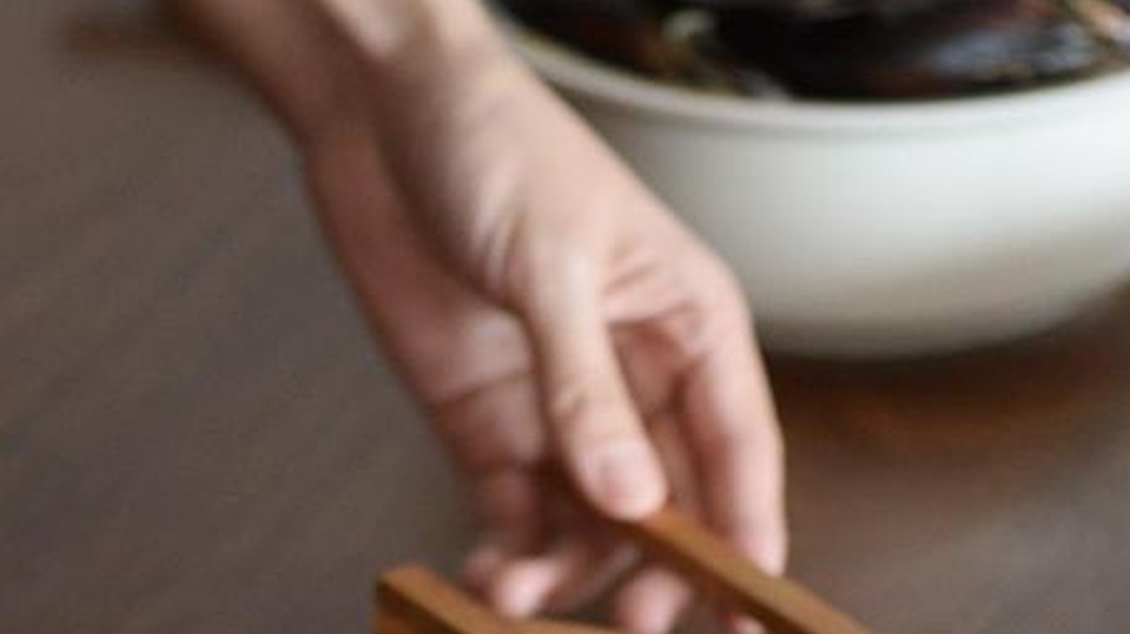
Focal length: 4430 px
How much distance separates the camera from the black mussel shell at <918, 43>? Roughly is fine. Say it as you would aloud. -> one hundred three centimetres
